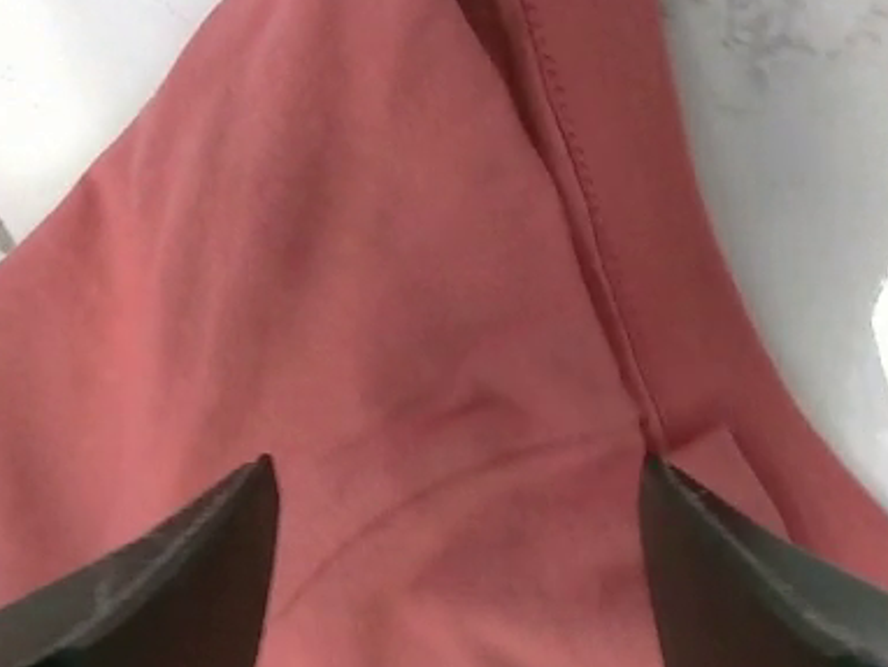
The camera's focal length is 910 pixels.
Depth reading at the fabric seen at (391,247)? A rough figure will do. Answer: 0.17 m
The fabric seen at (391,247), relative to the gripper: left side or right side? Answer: Left
